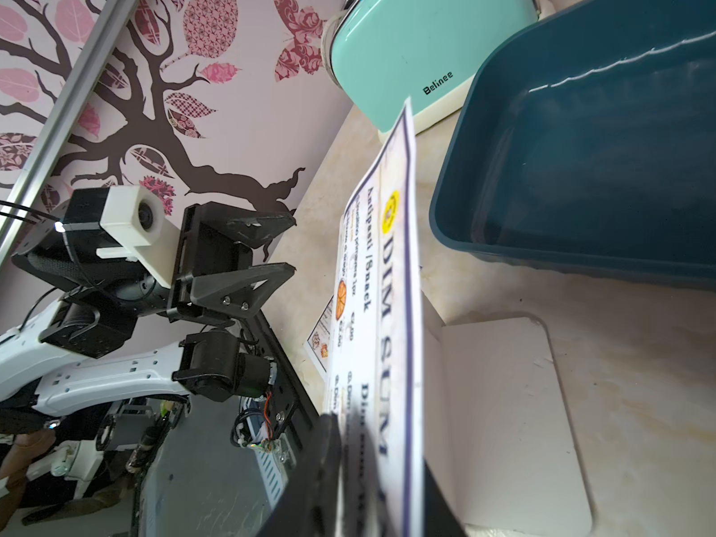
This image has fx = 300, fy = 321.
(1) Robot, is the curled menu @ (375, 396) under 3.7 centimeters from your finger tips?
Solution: yes
